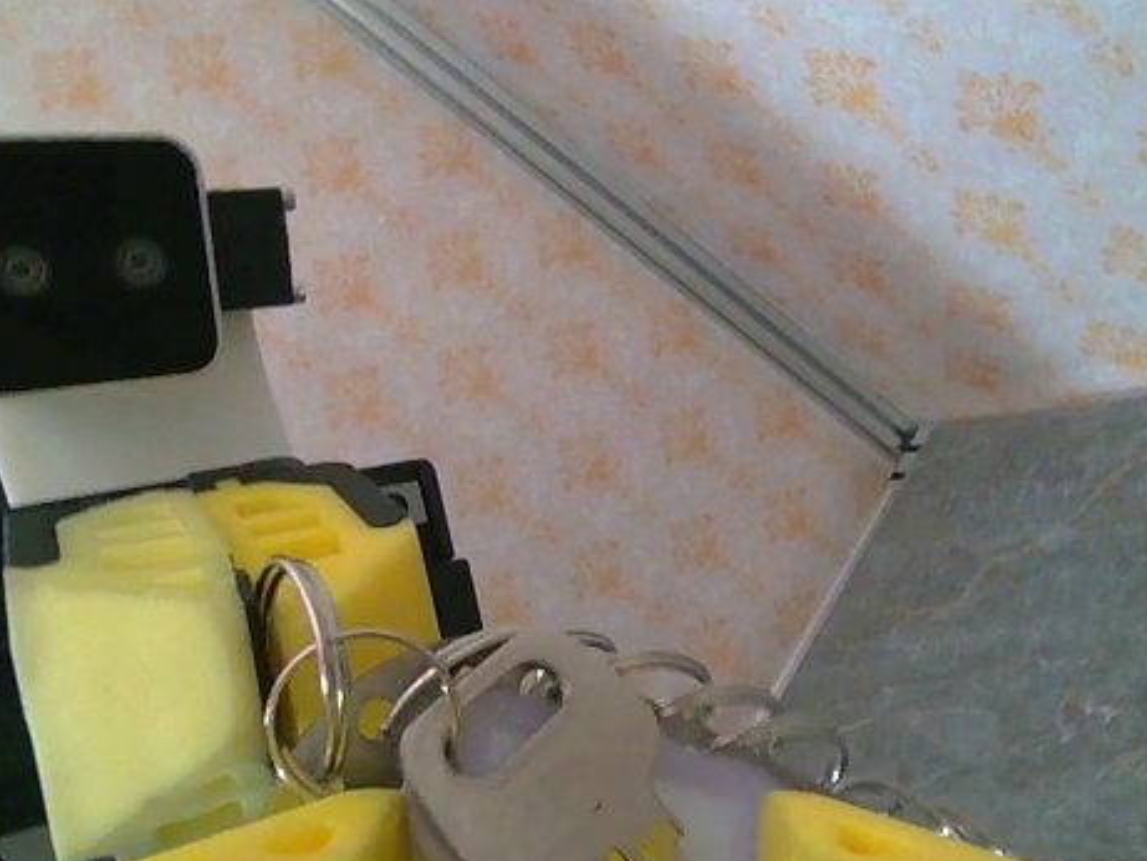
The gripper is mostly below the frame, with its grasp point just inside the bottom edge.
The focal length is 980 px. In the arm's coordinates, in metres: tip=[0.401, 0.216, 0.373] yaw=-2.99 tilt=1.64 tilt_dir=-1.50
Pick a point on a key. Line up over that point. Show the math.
Key: pixel (526, 757)
Where the gripper would land: (591, 837)
Offset right in the image ≈ 0.001 m
Offset up in the image ≈ 0.004 m
Image right, in the arm's axes = (cos(yaw), sin(yaw)) = (cos(-2.99), sin(-2.99)) = (-0.989, -0.151)
Image up, in the arm's axes = (-sin(yaw), cos(yaw)) = (0.151, -0.989)
Move = offset right × image right + offset up × image up = 0.001 × (-0.989, -0.151) + 0.004 × (0.151, -0.989) = (0.000, -0.004) m
Target = tip + move = (0.401, 0.216) + (0.000, -0.004) = (0.401, 0.212) m
Distance to move = √(0.000² + (-0.004)²) = 0.004 m
Lined up before moving (within 0.02 m)? 0.004 < 0.02, so yes
